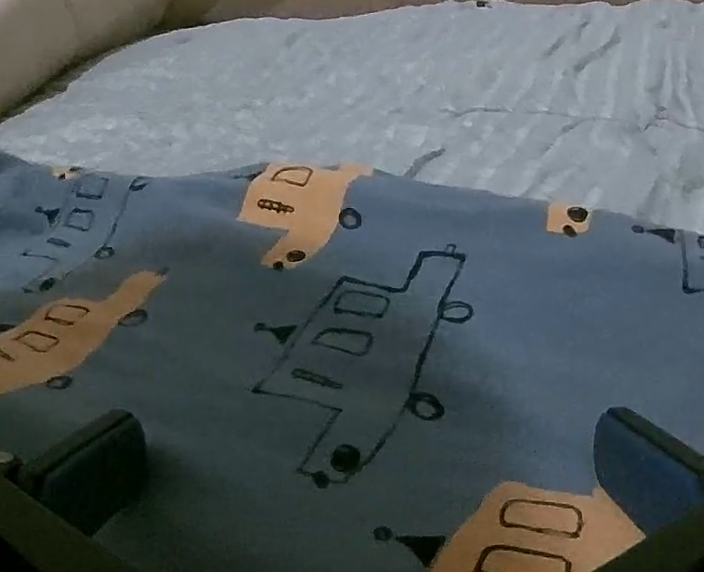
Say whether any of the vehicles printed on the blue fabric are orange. Yes
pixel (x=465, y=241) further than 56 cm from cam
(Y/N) N
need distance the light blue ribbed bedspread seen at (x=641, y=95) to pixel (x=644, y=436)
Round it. 32 cm
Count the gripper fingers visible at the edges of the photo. Two
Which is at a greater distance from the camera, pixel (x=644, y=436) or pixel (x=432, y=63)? pixel (x=432, y=63)
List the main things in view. A blue fabric printed with cartoon vehicles, a pale textured cover, a beige surface at the top left, and two gripper fingers.
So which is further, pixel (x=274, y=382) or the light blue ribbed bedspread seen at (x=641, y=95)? the light blue ribbed bedspread seen at (x=641, y=95)
